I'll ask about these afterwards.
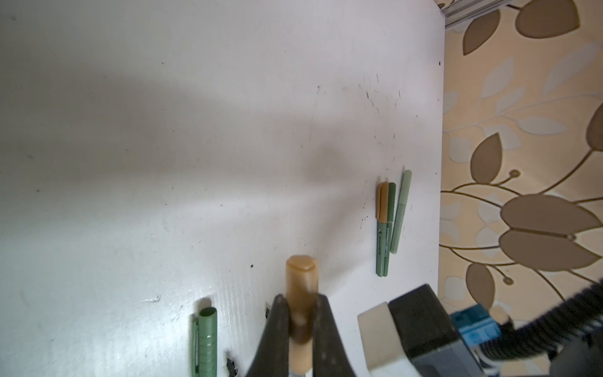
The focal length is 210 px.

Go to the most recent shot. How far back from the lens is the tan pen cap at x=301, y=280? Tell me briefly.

Maybe 80 millimetres.

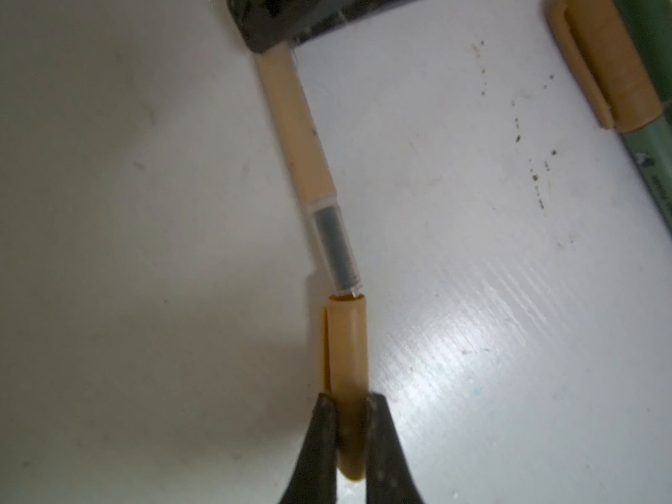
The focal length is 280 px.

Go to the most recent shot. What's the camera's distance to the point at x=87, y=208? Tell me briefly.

94 millimetres, roughly.

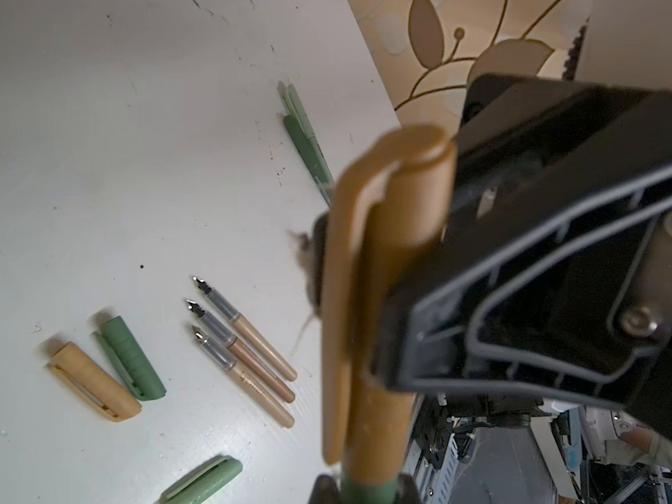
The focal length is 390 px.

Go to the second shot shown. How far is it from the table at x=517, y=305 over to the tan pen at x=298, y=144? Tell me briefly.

About 100 millimetres apart.

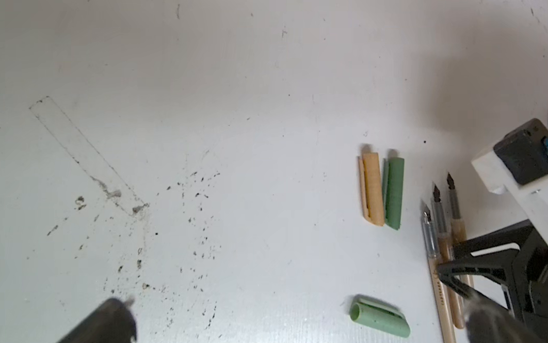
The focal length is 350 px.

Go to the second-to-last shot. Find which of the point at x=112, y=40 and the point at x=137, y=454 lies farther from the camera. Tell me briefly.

The point at x=112, y=40, by depth.

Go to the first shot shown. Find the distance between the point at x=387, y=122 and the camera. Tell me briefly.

331 millimetres from the camera.

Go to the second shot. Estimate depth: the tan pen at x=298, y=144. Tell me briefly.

Depth: 94 millimetres.

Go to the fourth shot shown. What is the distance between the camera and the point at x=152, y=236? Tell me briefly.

Maybe 236 millimetres.

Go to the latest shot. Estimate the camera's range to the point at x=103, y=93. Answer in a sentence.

I'd say 224 millimetres.

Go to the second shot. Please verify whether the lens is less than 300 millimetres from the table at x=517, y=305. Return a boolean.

true

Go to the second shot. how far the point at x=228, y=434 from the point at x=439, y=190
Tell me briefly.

About 112 millimetres.

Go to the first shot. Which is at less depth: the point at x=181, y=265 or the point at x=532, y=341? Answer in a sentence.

The point at x=532, y=341 is closer to the camera.

